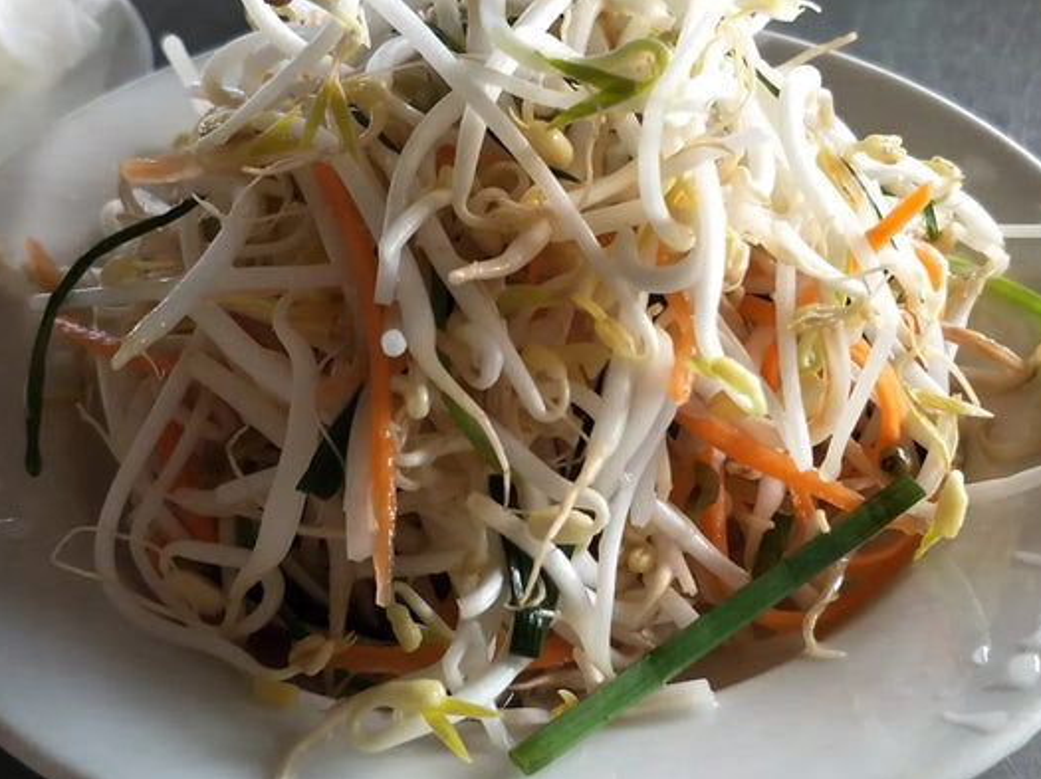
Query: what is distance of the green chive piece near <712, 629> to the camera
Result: Measured from the camera, the green chive piece near <712, 629> is 25 cm away.
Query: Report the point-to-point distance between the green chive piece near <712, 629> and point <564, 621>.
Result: As the crow flies, the green chive piece near <712, 629> to point <564, 621> is 2 cm.
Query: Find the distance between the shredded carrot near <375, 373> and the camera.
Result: The distance from the camera to the shredded carrot near <375, 373> is 24 cm.
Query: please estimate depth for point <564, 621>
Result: The camera sees point <564, 621> at a depth of 25 cm.
